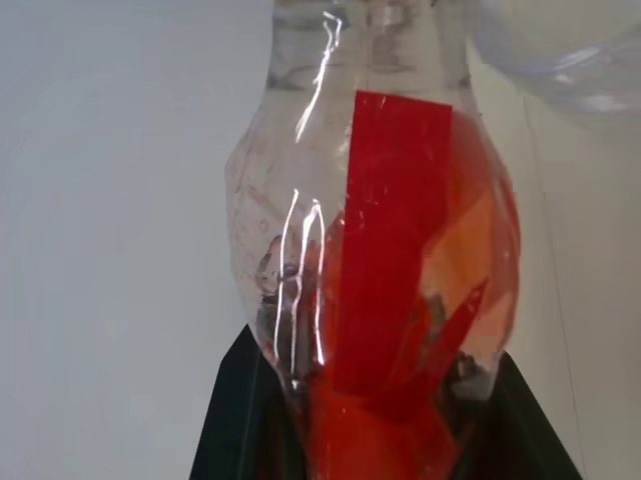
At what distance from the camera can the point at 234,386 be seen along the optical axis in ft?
0.208

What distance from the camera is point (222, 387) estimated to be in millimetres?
64

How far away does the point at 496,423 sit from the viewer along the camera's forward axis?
0.224 ft

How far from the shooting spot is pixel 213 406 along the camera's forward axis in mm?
61

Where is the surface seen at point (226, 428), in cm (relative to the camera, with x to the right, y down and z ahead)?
(-1.4, 2.7, 5.8)

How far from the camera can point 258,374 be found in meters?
0.065

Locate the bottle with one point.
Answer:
(375, 251)

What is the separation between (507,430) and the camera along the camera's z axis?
65 millimetres

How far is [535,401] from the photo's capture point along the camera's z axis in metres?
0.067

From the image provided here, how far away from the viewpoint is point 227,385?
0.210 feet
